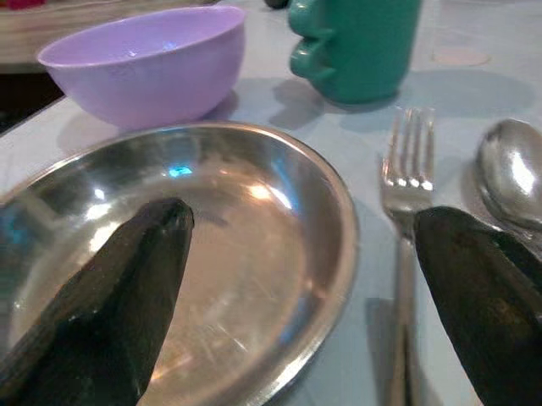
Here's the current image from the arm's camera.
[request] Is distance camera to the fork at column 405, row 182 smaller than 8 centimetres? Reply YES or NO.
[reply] NO
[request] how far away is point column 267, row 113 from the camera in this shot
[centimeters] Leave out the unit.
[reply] 25
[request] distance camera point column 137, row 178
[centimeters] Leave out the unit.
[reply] 19
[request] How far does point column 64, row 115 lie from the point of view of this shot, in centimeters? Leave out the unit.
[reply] 29
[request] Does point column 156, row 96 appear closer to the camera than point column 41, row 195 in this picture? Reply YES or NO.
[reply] NO
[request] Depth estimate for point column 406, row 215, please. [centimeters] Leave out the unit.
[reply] 15
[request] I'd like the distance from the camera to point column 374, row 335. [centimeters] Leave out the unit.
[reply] 11
